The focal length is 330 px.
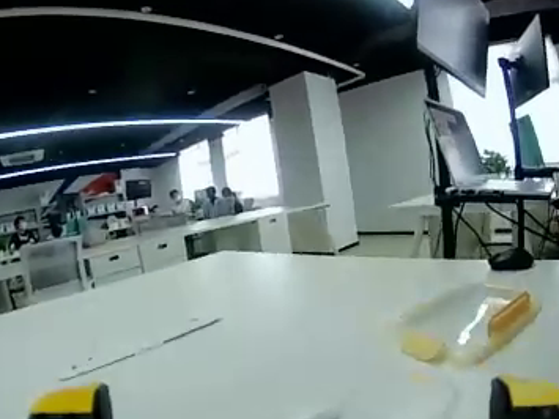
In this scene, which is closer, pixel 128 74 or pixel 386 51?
pixel 128 74

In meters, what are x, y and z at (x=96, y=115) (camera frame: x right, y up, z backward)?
(-2.682, 1.411, -4.229)

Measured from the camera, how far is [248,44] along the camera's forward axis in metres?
3.58

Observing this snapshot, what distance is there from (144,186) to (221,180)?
170.6 cm

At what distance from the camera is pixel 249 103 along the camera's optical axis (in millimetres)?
5630

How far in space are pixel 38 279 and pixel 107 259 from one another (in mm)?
571

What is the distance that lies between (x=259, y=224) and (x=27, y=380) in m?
2.81

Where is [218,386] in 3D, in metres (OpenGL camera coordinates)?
(-0.072, -0.198, -0.333)

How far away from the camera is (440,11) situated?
2.115ft

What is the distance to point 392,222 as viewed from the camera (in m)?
5.10

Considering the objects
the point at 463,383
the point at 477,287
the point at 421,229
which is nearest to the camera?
the point at 463,383

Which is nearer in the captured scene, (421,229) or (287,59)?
(421,229)

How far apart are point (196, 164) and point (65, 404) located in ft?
21.53

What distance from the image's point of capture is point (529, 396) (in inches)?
2.51

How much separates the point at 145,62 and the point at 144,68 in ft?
0.55

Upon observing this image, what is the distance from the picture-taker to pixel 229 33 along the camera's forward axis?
10.193 ft

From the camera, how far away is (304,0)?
284.2 centimetres

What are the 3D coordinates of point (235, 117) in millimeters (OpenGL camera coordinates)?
(-845, 1758, -6144)

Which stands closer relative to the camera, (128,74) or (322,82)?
(128,74)

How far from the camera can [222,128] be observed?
6.43 meters

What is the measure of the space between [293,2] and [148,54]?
1.63 meters

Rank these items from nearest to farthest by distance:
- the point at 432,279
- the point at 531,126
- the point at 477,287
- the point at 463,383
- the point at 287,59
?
the point at 463,383 < the point at 477,287 < the point at 432,279 < the point at 531,126 < the point at 287,59

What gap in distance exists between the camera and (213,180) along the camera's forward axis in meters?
6.49
